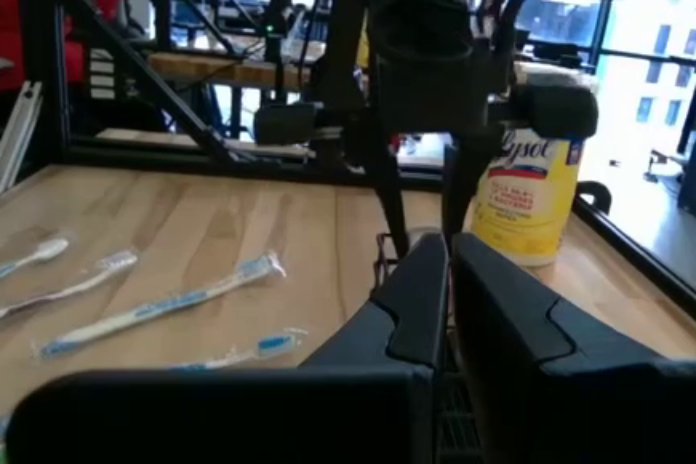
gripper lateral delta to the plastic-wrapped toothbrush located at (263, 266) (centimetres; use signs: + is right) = -14.8
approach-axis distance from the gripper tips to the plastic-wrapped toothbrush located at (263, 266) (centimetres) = 33.0
